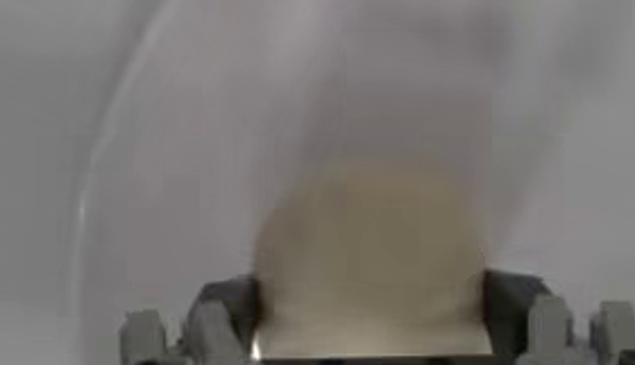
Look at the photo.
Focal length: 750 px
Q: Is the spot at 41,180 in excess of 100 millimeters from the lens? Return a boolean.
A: true
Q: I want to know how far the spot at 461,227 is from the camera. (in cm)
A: 23.7 centimeters
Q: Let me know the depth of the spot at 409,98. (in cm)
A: 24.9 centimeters
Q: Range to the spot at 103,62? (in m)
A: 0.258 meters
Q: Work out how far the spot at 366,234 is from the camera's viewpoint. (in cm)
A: 23.5 centimeters
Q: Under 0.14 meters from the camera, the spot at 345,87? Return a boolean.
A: false
